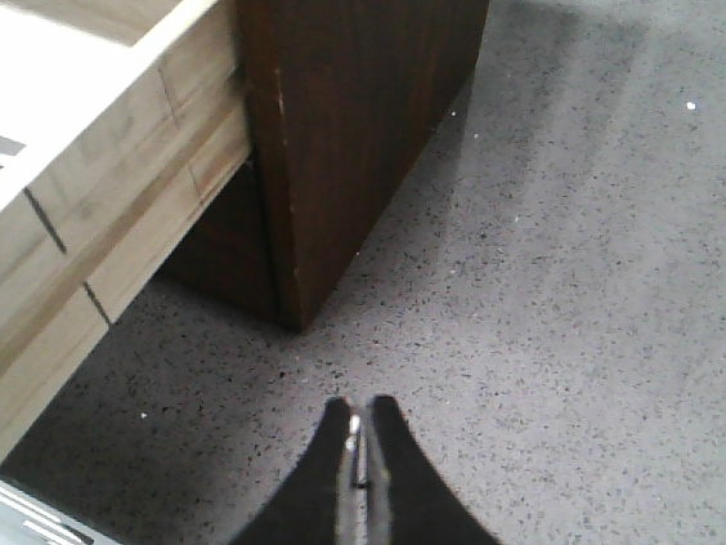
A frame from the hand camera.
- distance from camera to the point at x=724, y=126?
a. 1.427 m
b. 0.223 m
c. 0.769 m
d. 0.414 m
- d
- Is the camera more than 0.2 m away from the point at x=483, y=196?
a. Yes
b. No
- a
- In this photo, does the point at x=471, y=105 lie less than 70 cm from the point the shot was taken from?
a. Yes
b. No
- a
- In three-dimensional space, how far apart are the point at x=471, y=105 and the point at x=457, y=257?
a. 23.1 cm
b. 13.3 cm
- b
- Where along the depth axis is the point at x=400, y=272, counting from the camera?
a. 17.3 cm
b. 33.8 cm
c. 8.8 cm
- b
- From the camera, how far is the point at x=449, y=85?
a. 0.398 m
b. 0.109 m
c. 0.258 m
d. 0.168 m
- a
